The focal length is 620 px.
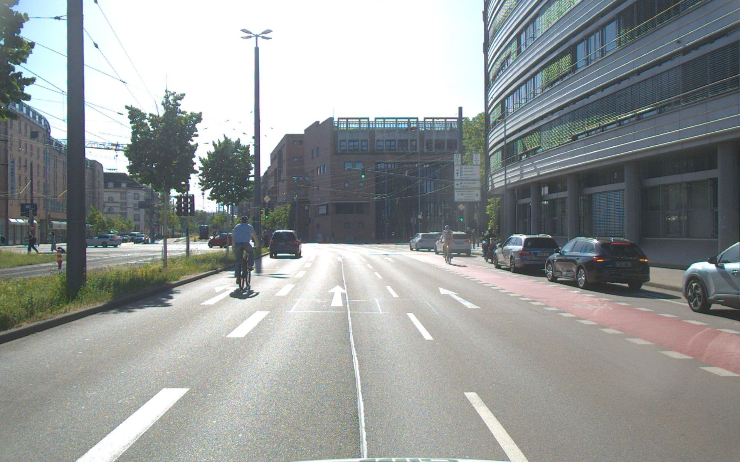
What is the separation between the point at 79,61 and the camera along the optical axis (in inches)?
496

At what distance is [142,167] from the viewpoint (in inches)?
768

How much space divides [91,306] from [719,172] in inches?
802

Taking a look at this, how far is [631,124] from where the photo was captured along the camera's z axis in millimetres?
26308

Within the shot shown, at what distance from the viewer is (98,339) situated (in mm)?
8731

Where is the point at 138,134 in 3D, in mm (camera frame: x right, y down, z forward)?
(-7620, -2829, 19931)

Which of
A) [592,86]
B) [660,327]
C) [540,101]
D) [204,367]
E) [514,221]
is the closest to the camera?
[204,367]

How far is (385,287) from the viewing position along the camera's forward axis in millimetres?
17180

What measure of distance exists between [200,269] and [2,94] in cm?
1265

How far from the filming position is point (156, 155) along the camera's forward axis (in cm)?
1971

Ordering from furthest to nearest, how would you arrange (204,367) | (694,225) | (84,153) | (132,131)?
(694,225)
(132,131)
(84,153)
(204,367)

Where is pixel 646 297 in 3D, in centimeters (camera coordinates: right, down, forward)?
(679, 167, 1564)

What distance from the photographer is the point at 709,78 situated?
21.7m

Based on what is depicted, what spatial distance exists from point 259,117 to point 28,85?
32933 mm

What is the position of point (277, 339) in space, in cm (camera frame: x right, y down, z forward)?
(-144, 156, 905)

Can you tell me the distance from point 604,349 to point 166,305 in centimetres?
851

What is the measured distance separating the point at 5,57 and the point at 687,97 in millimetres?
22091

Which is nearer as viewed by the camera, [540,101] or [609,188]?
[609,188]

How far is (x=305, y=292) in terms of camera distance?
1564 centimetres

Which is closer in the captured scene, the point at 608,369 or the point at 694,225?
the point at 608,369

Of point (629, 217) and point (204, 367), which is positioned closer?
point (204, 367)

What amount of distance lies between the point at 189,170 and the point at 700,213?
19.1 metres

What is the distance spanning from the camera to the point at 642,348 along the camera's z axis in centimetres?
851
